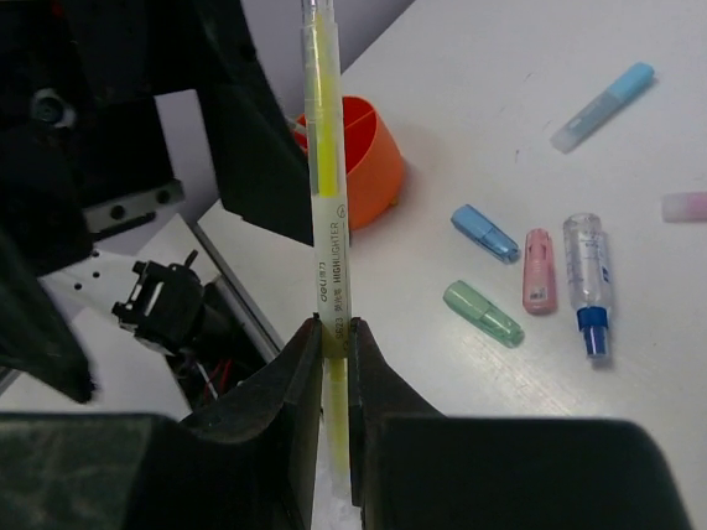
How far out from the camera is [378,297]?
0.53 metres

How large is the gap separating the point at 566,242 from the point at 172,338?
0.39 meters

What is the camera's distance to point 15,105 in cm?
16.1

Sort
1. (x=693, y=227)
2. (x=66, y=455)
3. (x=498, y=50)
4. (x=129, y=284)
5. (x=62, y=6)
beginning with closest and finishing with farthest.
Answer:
(x=66, y=455) < (x=62, y=6) < (x=693, y=227) < (x=129, y=284) < (x=498, y=50)

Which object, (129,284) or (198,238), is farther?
(198,238)

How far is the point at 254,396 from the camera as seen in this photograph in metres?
0.09

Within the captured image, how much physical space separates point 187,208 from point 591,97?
60.7 cm

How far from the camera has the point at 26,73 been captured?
0.527ft

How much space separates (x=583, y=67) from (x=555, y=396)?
37.8 centimetres

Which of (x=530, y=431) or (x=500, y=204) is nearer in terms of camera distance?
(x=530, y=431)

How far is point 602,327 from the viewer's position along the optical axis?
1.252 ft

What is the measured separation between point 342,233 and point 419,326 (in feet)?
1.19

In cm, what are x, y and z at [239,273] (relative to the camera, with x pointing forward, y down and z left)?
(66.5, 1.1, 15.6)

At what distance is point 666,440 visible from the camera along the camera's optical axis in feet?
1.12

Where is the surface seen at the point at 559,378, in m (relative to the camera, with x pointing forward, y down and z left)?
(0.398, 0.094, -0.170)

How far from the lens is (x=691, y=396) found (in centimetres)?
34.7

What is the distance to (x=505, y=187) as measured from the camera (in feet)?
1.70

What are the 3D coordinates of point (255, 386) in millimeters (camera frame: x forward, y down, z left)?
(92, 23, 18)

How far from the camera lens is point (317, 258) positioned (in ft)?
0.45

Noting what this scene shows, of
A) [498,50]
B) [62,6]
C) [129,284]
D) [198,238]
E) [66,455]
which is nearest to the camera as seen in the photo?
[66,455]

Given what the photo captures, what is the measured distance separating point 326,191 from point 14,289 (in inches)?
3.04

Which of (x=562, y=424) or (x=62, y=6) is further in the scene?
(x=62, y=6)

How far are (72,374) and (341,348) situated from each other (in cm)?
6.5
